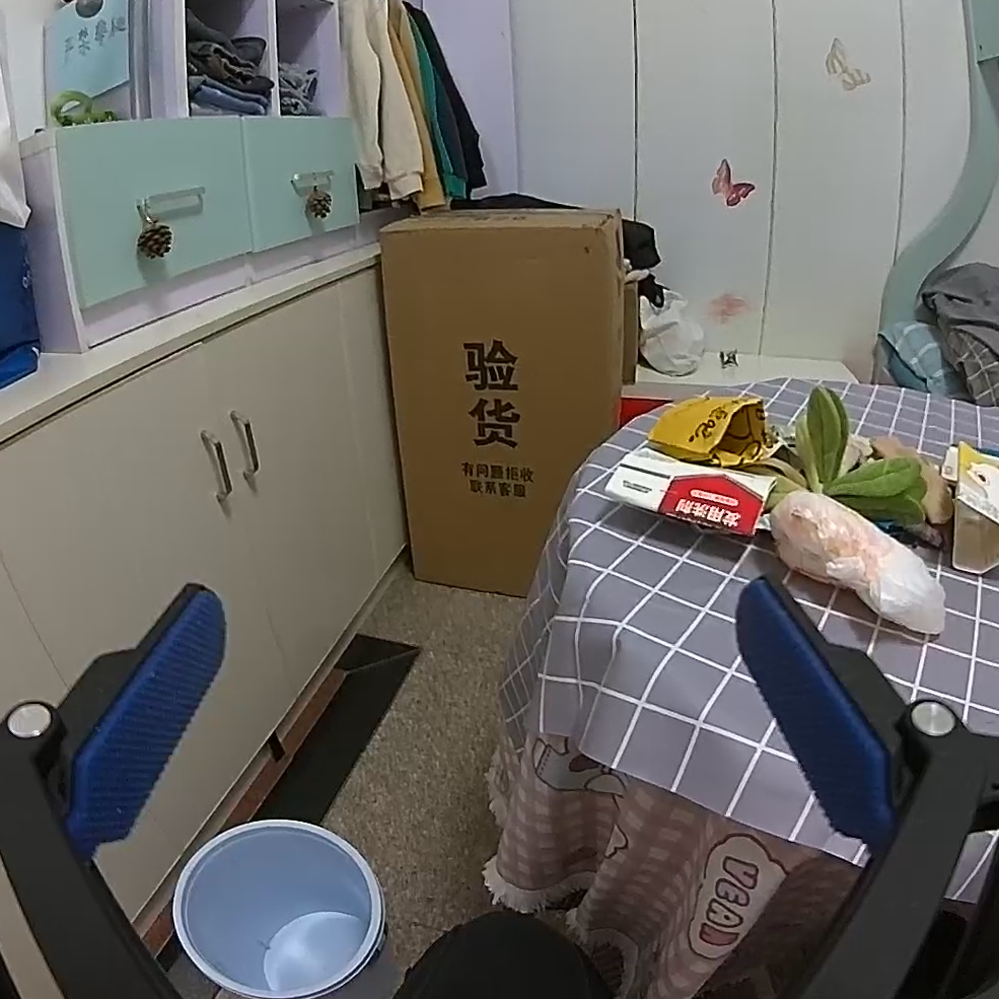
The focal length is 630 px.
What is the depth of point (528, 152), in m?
1.676
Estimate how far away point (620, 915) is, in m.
0.333
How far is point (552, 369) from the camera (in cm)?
117.1
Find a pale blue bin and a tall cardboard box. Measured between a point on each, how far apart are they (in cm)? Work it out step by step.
Pale blue bin: at (278, 906), depth ≈ 62.7 cm
Tall cardboard box: at (503, 306), depth ≈ 114.5 cm
Gap across the image ≈ 93.1 cm
Depth gap = 114.5 - 62.7 = 51.8 cm
Straight-line distance = √(gap across the image² + depth gap²) = √(93.1² + 51.8²) = 106.5 cm
